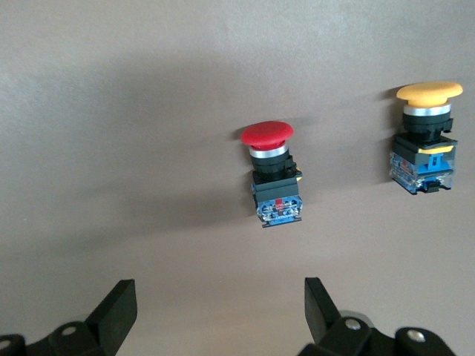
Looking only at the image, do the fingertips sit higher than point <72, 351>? Yes.
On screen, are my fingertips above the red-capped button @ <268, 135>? No.
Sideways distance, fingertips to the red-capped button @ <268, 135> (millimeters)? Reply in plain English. Compared with the fingertips, the red-capped button @ <268, 135> sits off to the side by 32 mm right.
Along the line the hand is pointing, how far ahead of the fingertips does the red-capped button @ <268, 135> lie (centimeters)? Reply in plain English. For the fingertips to be even with the red-capped button @ <268, 135>, the arm must advance 4.9 cm.
